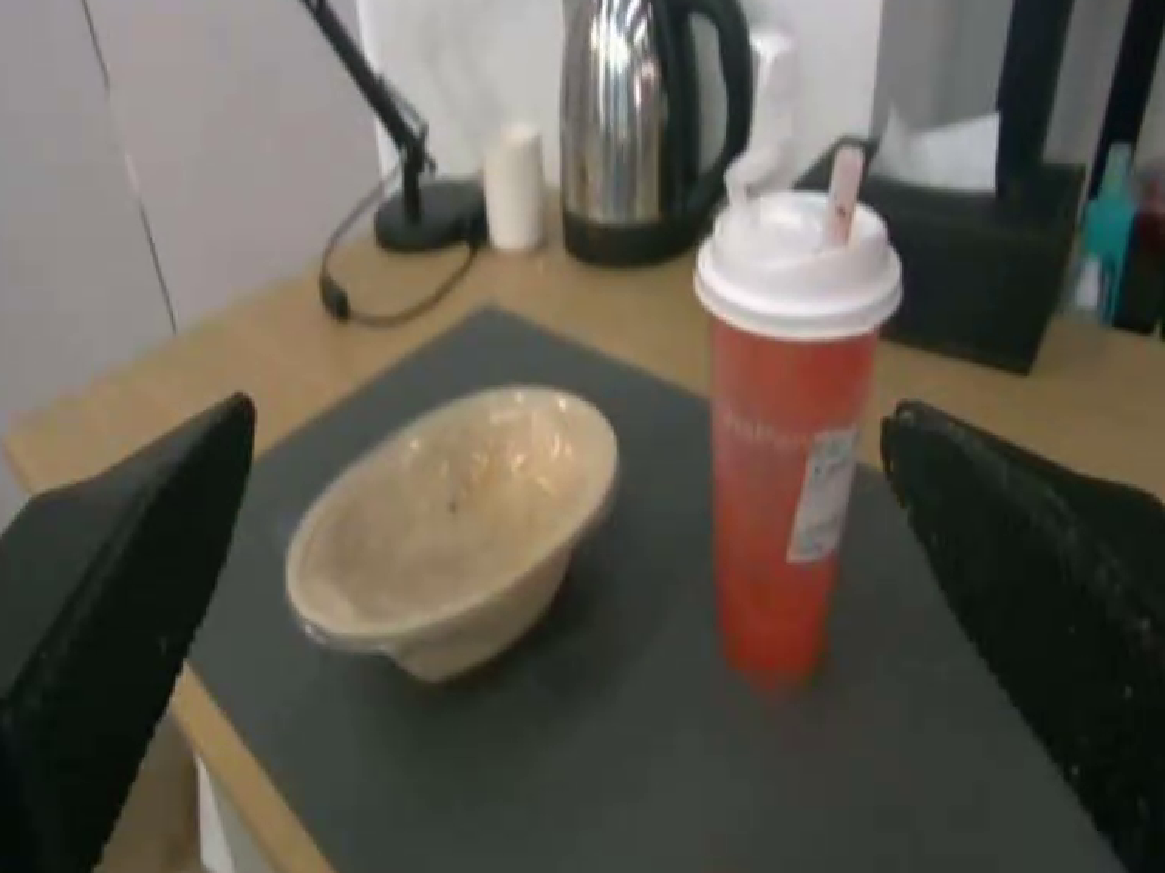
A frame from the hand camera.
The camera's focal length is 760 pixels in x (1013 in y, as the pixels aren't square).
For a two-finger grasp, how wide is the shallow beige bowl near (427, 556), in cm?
approximately 13.7 cm
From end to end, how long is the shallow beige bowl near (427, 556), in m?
approximately 0.209 m
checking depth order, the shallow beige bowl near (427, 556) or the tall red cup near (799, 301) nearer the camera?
the tall red cup
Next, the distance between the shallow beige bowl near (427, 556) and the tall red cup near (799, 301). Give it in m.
approximately 0.265 m
